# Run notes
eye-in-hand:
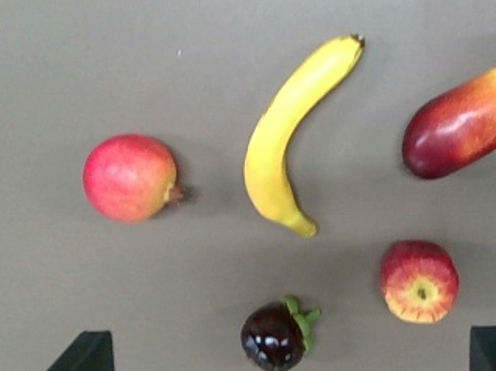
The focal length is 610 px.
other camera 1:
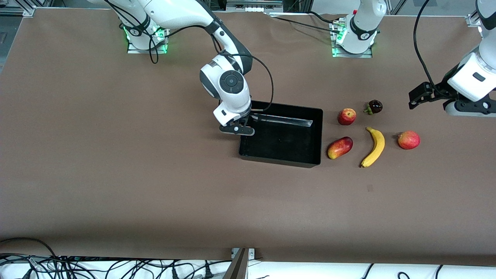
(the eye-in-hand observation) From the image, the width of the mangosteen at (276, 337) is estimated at 61 mm.
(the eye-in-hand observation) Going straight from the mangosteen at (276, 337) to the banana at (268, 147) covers 170 mm.
